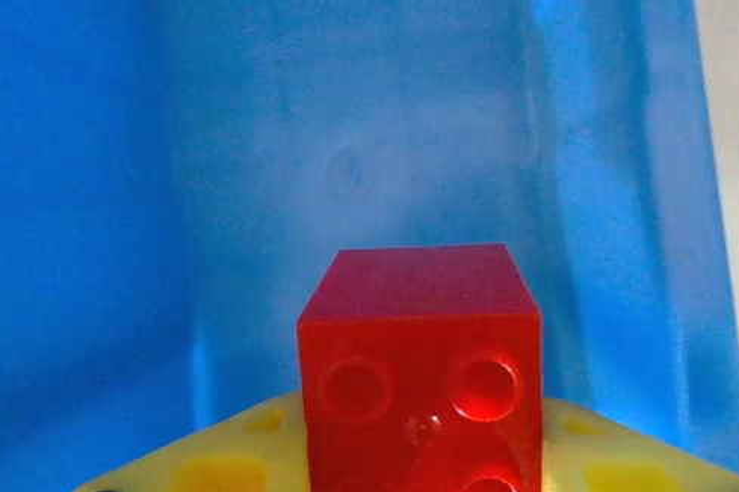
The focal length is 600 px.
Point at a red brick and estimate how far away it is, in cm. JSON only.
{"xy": [420, 384], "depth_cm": 7.6}
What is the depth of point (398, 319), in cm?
7.5
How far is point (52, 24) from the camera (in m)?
0.15
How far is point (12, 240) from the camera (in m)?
0.12
